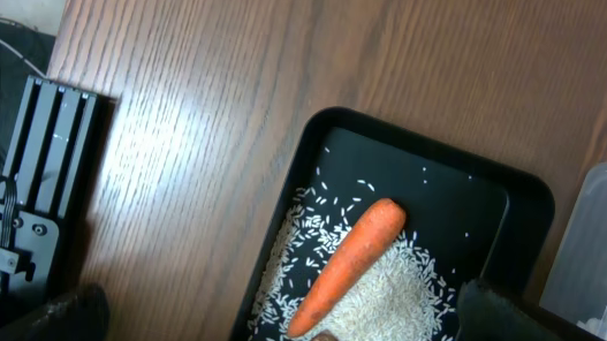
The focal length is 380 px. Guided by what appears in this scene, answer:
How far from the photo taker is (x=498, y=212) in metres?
0.31

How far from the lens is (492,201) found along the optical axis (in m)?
0.31

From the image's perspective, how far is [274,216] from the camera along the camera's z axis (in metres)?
0.29

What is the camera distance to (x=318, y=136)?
29.8 centimetres

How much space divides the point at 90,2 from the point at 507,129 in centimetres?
35.1

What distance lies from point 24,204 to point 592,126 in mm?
447

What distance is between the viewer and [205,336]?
12.28 inches

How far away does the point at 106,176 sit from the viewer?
302mm

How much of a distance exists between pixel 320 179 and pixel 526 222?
15.8 cm

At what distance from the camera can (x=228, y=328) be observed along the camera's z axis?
31.3 cm

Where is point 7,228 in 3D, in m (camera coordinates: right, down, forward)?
(-0.216, 0.042, 0.258)

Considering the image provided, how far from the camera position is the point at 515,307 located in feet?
0.25

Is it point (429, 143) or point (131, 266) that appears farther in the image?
point (131, 266)

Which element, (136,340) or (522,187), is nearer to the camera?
(522,187)

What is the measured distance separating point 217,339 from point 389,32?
28.9cm

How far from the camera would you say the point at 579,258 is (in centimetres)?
29.2

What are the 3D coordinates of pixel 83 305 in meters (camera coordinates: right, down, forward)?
(-0.050, 0.031, 0.081)

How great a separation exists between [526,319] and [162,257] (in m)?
0.29

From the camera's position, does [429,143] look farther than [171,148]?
No

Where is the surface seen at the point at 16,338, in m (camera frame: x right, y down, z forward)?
(-0.050, 0.029, 0.062)

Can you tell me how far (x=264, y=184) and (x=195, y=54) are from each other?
0.12 meters
